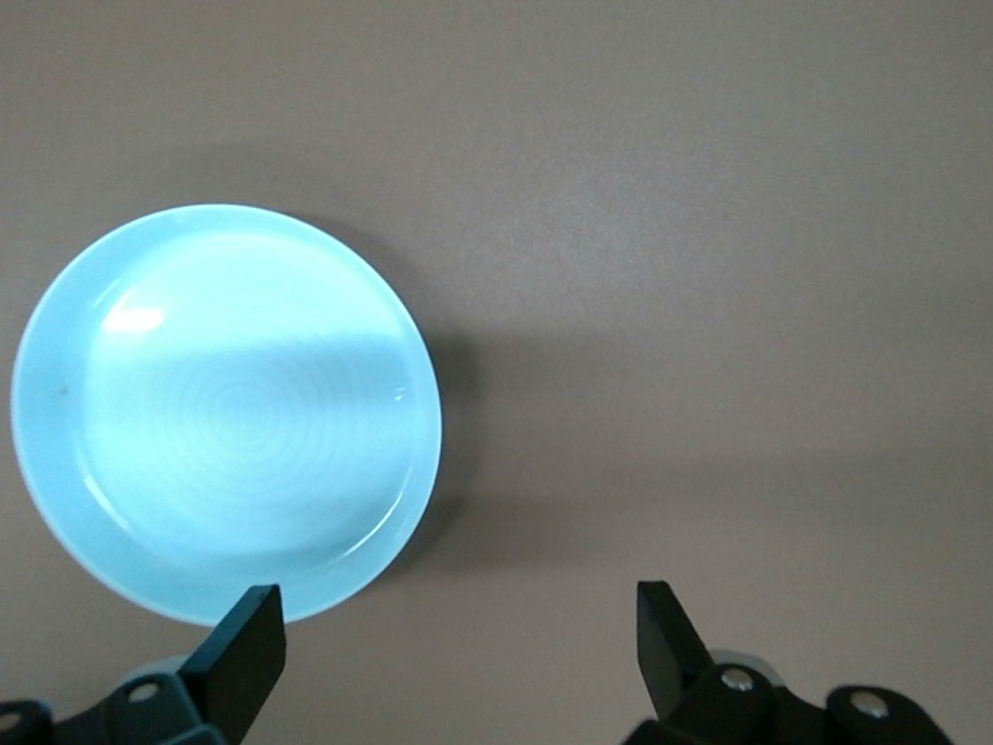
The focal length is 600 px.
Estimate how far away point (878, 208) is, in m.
0.262
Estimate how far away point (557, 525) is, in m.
0.281
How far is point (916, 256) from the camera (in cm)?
26.4
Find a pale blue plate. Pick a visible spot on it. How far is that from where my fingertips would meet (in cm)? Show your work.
Where the fingertips would meet: pixel (460, 593), depth ≈ 16.4 cm
Pale blue plate: pixel (225, 412), depth ≈ 27.6 cm
Forward = object depth − fingertip depth = 27.6 − 16.4 = 11.2 cm
Right of the fingertips ≈ -11.6 cm
Down from the fingertips ≈ -4.3 cm
Straight-line distance = √(forward² + right² + down²) = √(11.2² + (-11.6)² + (-4.3)²) = 16.7 cm
